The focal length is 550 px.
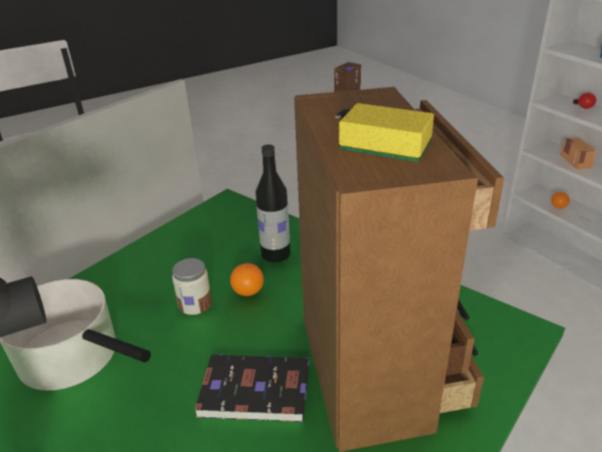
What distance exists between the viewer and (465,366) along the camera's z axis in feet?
3.01

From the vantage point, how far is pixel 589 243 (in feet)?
8.01

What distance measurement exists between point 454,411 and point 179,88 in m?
1.16

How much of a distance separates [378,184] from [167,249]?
35.60 inches

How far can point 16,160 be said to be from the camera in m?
1.32

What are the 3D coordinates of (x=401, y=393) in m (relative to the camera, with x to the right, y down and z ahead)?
(0.164, 0.271, 0.888)

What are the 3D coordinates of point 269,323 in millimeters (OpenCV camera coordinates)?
(-69, 213, 1213)

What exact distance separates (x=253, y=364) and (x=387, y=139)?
0.57m

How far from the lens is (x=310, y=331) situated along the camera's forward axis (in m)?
1.12

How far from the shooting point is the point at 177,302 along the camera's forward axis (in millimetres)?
1249

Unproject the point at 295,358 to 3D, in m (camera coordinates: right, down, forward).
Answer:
(-0.011, 0.263, 1.098)

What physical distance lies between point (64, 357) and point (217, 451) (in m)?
0.34

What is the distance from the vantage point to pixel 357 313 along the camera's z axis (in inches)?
30.42

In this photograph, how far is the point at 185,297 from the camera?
121.1 centimetres

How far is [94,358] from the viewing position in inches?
43.19

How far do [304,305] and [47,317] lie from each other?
1.819 feet

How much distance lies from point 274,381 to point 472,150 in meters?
0.57

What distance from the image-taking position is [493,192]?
730 millimetres
